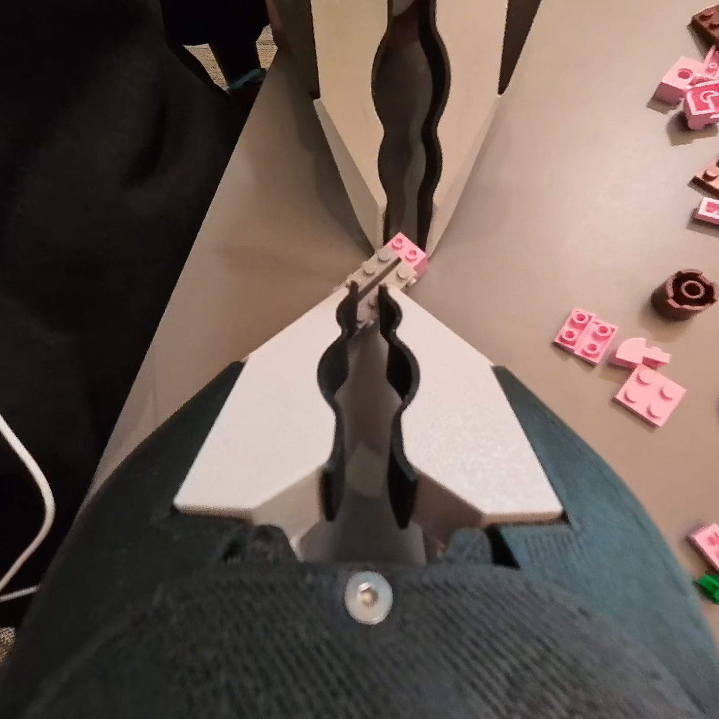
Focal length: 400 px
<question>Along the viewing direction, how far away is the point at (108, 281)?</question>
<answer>~17.8 centimetres</answer>
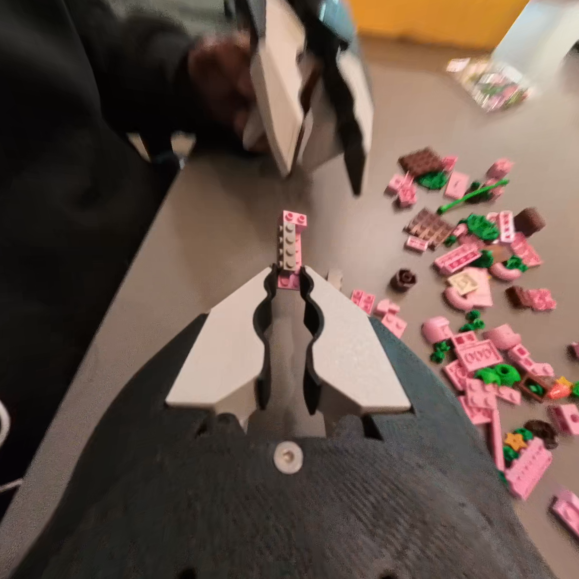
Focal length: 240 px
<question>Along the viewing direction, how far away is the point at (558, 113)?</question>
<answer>~28.7 centimetres</answer>
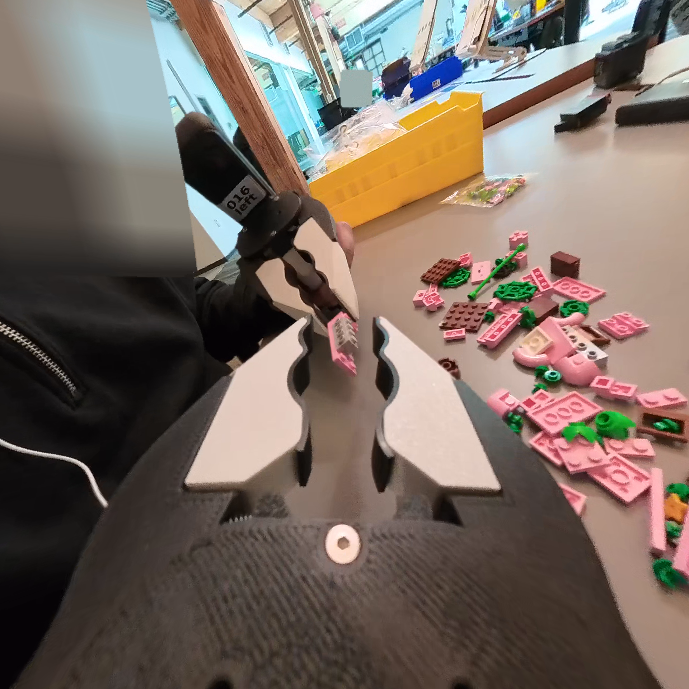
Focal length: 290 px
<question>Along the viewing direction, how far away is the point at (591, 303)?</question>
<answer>~20.2 centimetres</answer>
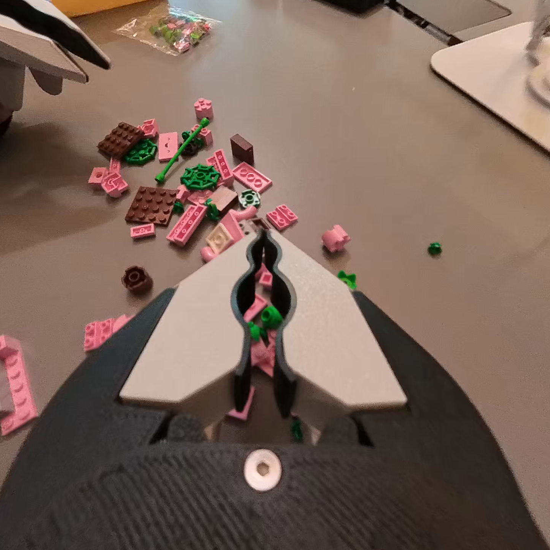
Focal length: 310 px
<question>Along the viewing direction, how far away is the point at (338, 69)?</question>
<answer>~30.2 centimetres</answer>
